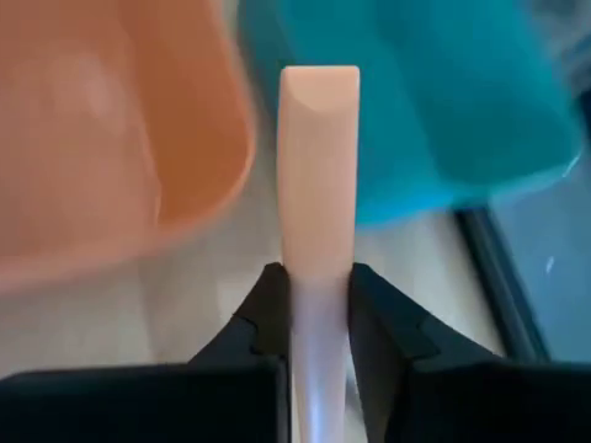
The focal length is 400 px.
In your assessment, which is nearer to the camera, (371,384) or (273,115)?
(371,384)

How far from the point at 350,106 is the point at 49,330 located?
0.711 ft

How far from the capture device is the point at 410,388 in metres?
0.06

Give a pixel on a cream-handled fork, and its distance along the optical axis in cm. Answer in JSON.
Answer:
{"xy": [320, 172], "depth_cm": 8.6}

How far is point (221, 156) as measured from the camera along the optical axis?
0.22 m

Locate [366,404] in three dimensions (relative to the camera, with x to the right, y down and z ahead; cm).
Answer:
(1.5, 3.8, 8.4)

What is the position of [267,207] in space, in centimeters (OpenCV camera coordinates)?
(-2.2, -1.1, 30.9)

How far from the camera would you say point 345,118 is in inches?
3.32

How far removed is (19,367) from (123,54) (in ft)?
0.71

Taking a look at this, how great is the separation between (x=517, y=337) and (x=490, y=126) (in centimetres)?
19.8

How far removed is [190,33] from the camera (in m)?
0.23

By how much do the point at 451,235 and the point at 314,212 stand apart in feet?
1.11

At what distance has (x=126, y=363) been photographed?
9.05 inches

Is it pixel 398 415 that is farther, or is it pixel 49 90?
pixel 49 90

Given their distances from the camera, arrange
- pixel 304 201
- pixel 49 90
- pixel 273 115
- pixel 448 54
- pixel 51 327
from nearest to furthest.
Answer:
pixel 304 201
pixel 51 327
pixel 49 90
pixel 273 115
pixel 448 54

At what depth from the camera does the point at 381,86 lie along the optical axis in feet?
1.33

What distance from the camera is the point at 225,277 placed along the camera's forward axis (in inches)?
10.84

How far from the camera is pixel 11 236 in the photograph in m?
0.22
